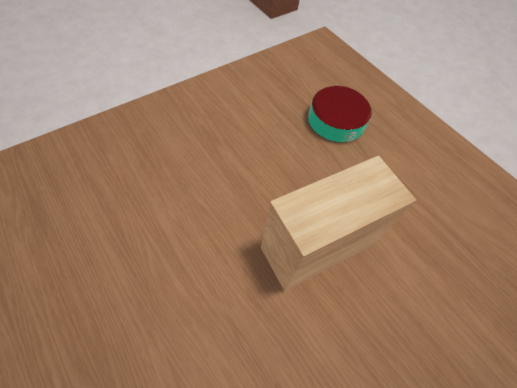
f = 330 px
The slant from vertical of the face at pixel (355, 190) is 90 degrees.
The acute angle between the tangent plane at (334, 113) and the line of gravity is 90 degrees.
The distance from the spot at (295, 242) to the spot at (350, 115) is 10 inches.
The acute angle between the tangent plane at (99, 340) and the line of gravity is 90 degrees.
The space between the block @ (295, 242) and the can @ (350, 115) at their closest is 4 inches.
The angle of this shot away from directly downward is 31 degrees.
